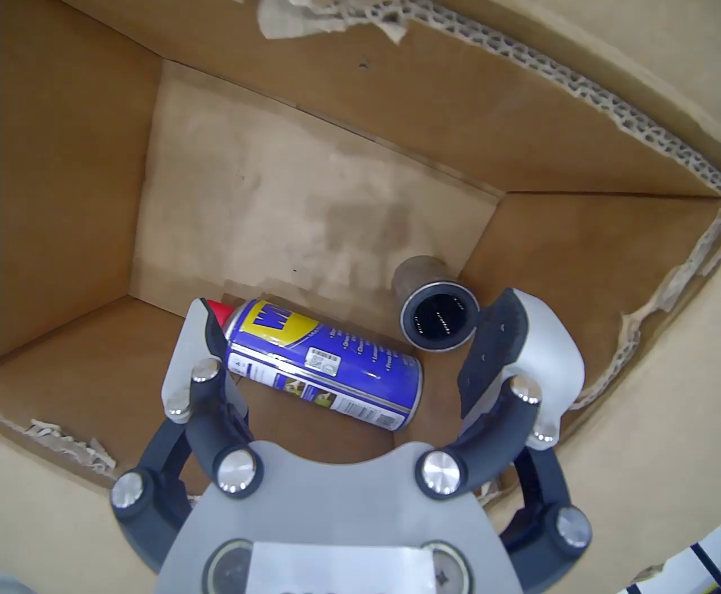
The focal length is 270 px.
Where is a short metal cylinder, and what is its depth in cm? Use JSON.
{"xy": [439, 312], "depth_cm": 19.1}
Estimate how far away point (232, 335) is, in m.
0.207
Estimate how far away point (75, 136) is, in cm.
16.7
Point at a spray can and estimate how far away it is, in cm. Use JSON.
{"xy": [331, 368], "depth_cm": 21.0}
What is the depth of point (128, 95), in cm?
19.0
